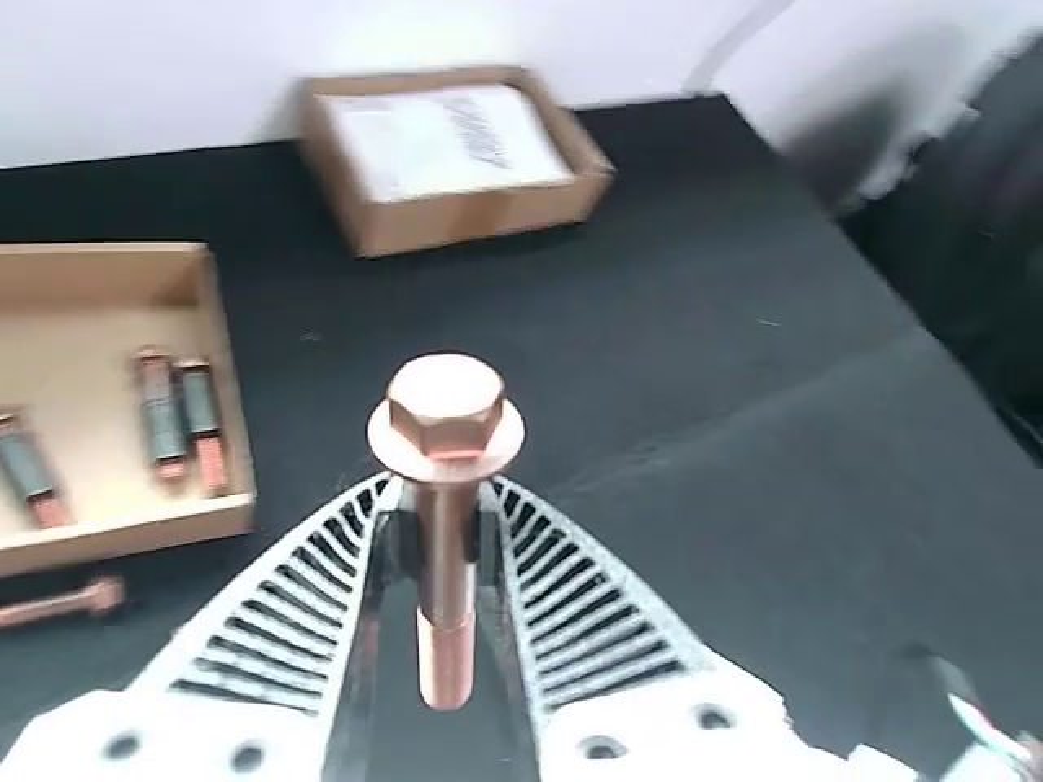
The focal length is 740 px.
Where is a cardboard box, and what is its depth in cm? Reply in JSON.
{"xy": [225, 391], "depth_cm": 40.1}
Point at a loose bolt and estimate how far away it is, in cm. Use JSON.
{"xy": [59, 601], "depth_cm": 32.4}
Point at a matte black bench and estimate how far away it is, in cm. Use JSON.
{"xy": [732, 360], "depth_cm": 55.8}
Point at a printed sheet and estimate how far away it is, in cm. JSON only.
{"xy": [440, 139], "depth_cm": 51.8}
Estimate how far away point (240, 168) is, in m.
0.490
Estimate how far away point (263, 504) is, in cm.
38.0
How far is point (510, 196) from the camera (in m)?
0.508
